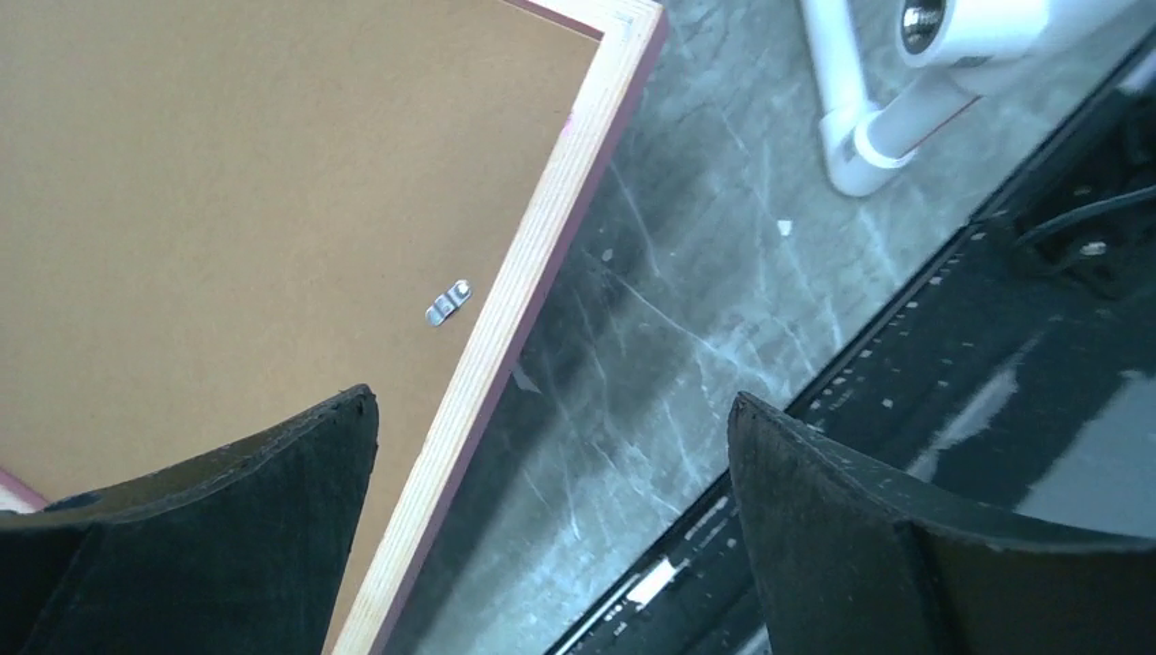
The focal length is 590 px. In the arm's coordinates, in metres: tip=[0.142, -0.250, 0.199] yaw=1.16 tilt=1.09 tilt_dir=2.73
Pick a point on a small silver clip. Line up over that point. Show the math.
Small silver clip: pixel (455, 296)
Spot straight below the gripper: (563, 430)
Error right in the picture: about -0.041 m
Error up in the picture: about 0.047 m
Picture right, in the arm's axes = (cos(yaw), sin(yaw)) = (cos(1.16), sin(1.16)) = (0.399, 0.917)
Picture up, in the arm's axes = (-sin(yaw), cos(yaw)) = (-0.917, 0.399)
Move = error right * picture right + error up * picture up = -0.041 * (0.399, 0.917) + 0.047 * (-0.917, 0.399) = (-0.059, -0.019) m
Goal = tip + move = (0.142, -0.250) + (-0.059, -0.019) = (0.083, -0.269) m
Distance to move = sqrt((-0.059)^2 + (-0.019)^2) = 0.062 m
Lined up already (within 0.02 m)? 0.062 >= 0.02, so no
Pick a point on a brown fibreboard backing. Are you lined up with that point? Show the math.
Brown fibreboard backing: pixel (274, 156)
Spot straight below the gripper: (563, 430)
Error right in the picture: about -0.124 m
Error up in the picture: about 0.110 m
Picture right, in the arm's axes = (cos(yaw), sin(yaw)) = (cos(1.16), sin(1.16)) = (0.399, 0.917)
Picture up, in the arm's axes = (-sin(yaw), cos(yaw)) = (-0.917, 0.399)
Move = error right * picture right + error up * picture up = -0.124 * (0.399, 0.917) + 0.110 * (-0.917, 0.399) = (-0.150, -0.070) m
Goal = tip + move = (0.142, -0.250) + (-0.150, -0.070) = (-0.008, -0.320) m
Distance to move = sqrt((-0.150)^2 + (-0.070)^2) = 0.166 m
Lined up (within 0.02 m)? 0.166 >= 0.02, so no
